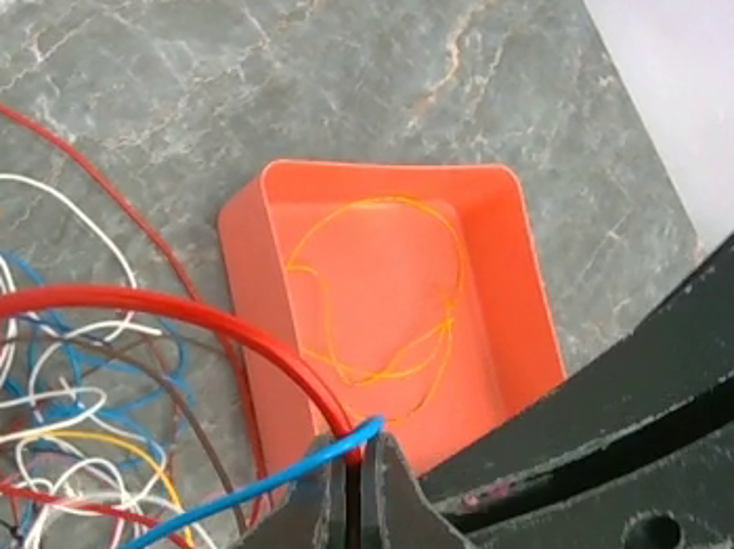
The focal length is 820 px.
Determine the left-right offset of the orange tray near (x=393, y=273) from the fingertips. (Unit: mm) Right: 19 millimeters
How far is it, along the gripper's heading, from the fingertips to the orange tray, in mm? Approximately 282 millimeters
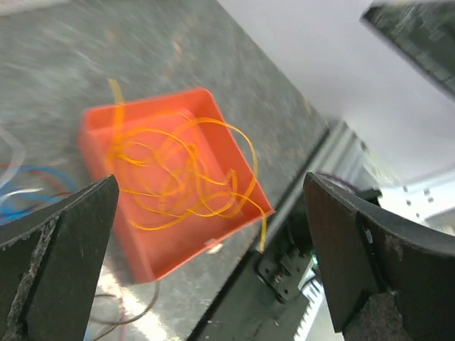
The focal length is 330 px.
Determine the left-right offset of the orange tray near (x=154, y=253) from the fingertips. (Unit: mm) Left: 70 millimeters
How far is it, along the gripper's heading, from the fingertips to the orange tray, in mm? Approximately 66 millimeters
